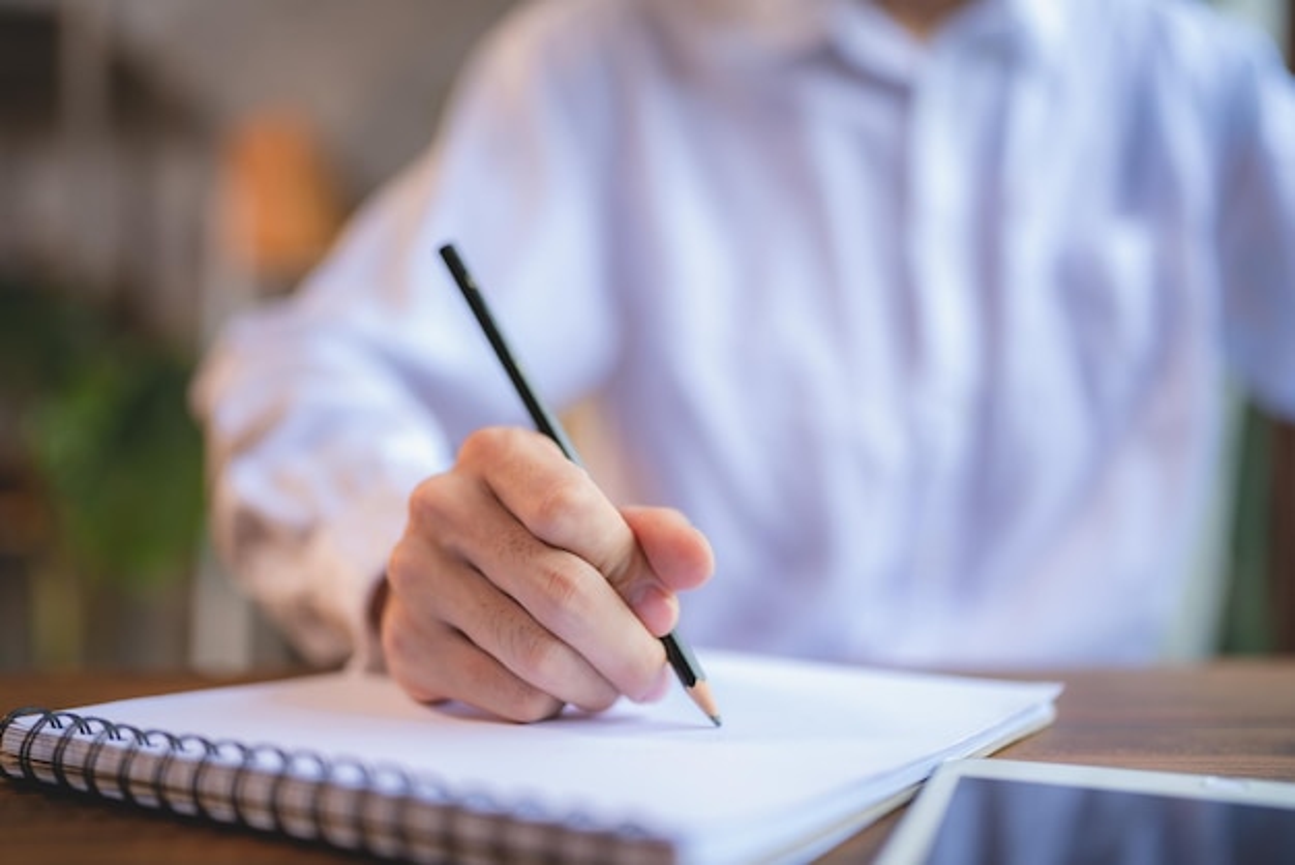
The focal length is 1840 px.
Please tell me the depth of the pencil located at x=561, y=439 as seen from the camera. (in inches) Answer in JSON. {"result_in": 22.4}
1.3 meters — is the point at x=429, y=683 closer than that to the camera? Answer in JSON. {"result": true}
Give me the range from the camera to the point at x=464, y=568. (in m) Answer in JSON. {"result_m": 0.548}
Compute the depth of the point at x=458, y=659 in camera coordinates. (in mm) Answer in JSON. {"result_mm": 546}
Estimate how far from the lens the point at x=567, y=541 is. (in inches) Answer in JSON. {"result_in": 20.5}
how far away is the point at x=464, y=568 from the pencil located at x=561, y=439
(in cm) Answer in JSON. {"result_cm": 5.2}
